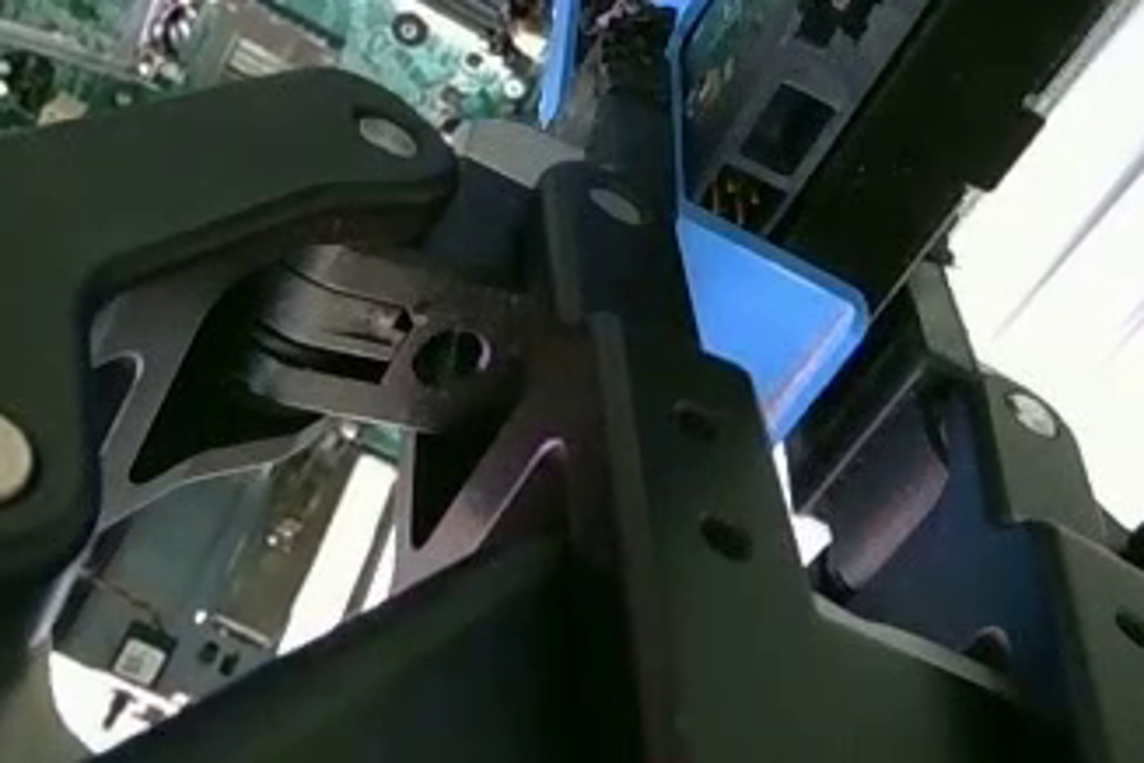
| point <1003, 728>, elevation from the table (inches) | 15 |
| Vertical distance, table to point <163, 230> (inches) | 14 |
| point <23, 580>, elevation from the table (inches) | 15 |
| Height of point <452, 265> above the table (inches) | 14 |
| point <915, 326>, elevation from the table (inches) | 13 |
